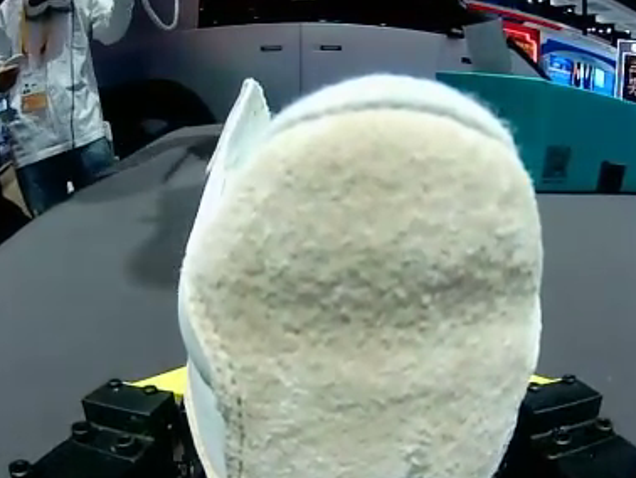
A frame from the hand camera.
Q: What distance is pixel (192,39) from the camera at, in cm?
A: 215.2
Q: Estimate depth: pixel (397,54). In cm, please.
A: 229.8
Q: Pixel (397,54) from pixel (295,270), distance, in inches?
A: 105.5
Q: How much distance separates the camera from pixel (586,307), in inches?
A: 7.0
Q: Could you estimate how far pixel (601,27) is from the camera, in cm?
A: 339.0
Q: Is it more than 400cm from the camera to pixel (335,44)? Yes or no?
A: no
